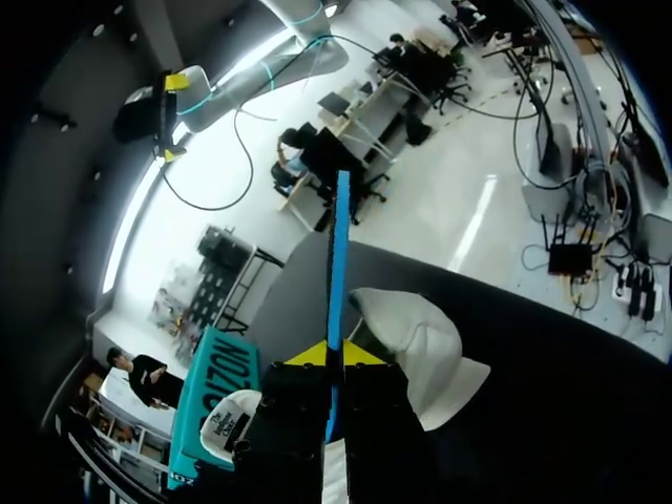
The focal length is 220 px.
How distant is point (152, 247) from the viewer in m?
2.35

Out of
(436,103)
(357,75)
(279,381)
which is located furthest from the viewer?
(357,75)

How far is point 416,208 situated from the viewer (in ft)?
5.48

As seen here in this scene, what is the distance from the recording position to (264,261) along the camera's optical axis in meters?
2.91

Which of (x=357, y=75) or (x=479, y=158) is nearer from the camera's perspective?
(x=479, y=158)

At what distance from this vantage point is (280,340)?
0.48m

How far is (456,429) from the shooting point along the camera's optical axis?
118 mm

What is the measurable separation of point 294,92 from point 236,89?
3.02 metres

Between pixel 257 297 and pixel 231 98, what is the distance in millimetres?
2895

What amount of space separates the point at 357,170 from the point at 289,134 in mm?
820

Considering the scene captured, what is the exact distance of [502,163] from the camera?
3.530ft

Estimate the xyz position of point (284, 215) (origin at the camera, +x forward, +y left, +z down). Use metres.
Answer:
(2.879, 0.706, -0.561)

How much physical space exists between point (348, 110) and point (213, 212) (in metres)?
2.30

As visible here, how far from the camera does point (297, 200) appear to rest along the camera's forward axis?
2798 millimetres

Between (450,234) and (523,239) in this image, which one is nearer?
(523,239)

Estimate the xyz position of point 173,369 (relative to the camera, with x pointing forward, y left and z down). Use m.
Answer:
(2.639, 2.755, 1.884)

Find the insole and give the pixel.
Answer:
[338, 252]

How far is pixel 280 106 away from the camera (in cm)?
258.9
